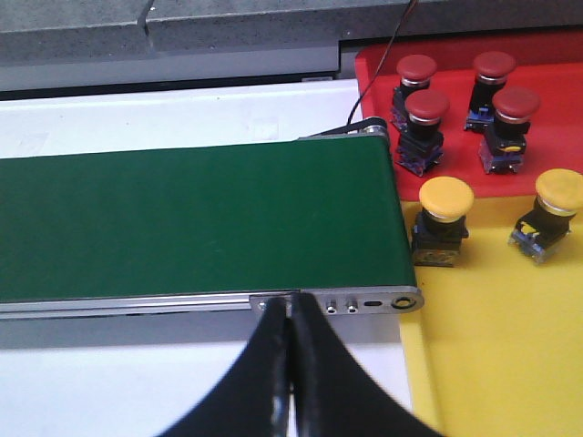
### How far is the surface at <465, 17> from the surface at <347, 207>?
roughly 29.8 centimetres

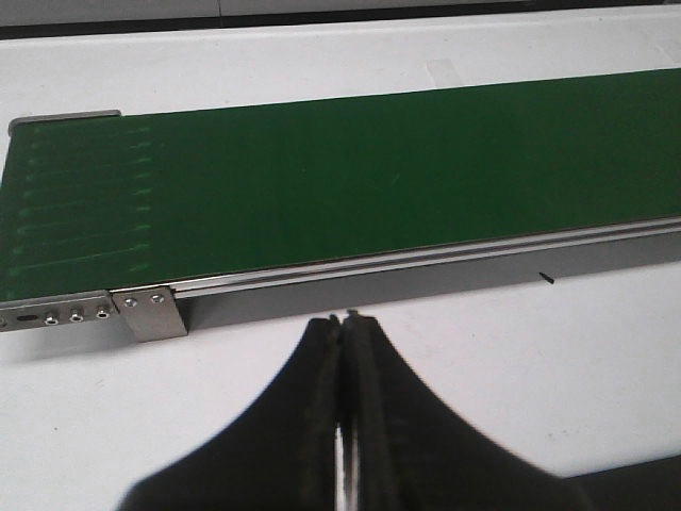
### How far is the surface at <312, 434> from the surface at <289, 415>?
roughly 0.6 centimetres

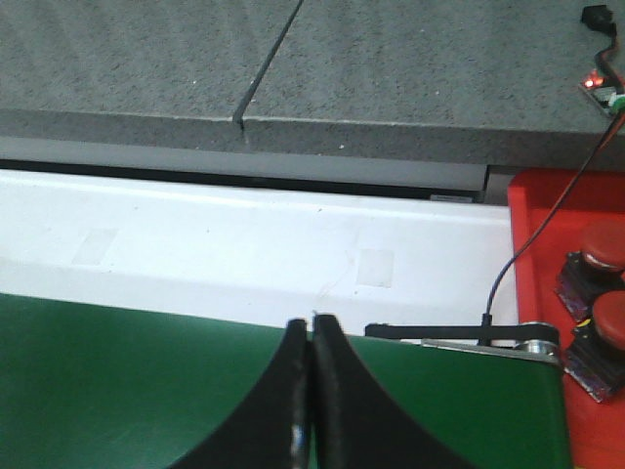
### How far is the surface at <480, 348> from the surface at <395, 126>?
roughly 19.4 centimetres

